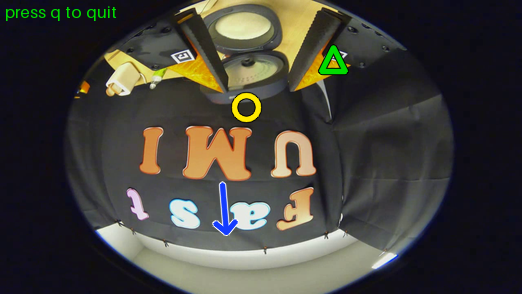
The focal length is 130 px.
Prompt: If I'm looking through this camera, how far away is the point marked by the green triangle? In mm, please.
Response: Roughly 65 millimetres

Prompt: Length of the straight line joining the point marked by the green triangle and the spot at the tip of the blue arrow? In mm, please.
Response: Roughly 919 millimetres

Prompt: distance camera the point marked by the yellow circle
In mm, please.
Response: Roughly 725 millimetres

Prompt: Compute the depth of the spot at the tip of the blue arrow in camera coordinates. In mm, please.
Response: Roughly 614 millimetres

